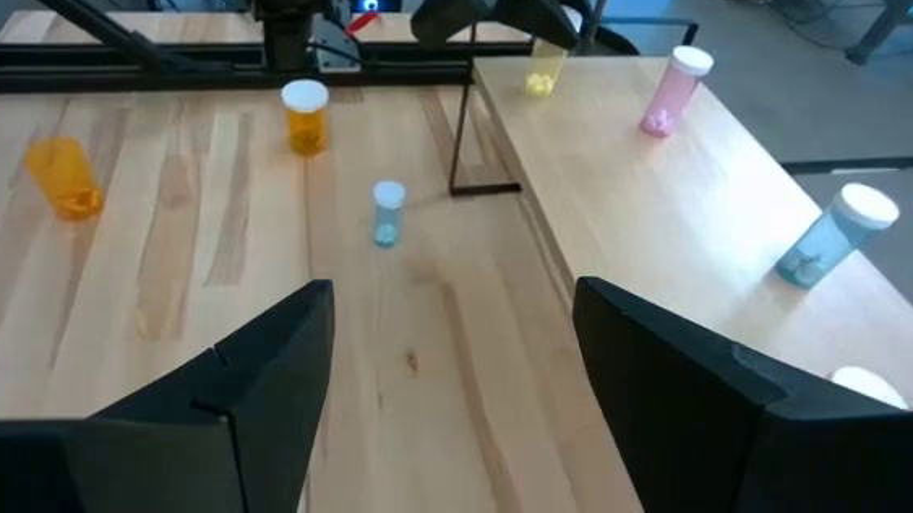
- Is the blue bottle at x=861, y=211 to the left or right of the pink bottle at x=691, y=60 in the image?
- right
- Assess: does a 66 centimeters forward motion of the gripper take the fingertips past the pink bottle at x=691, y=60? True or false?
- true
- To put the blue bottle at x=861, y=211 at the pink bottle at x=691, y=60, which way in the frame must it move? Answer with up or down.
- up
